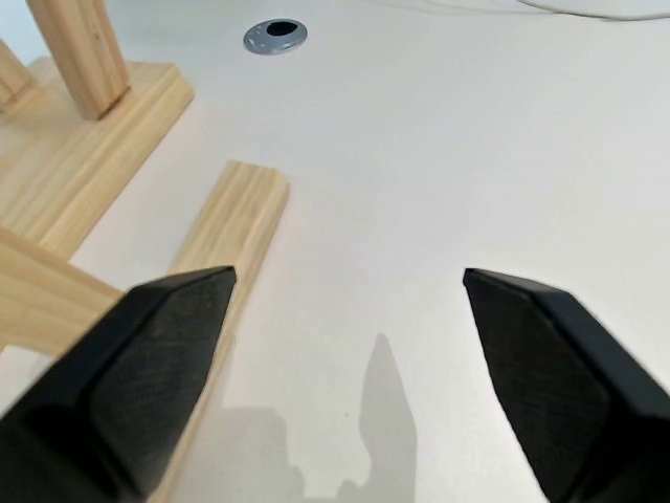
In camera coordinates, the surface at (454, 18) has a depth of 287 millimeters.
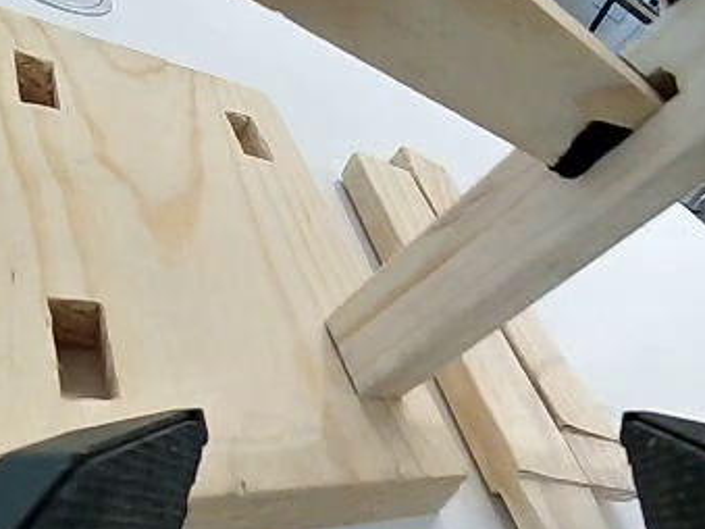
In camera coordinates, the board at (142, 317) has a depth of 166 millimeters.
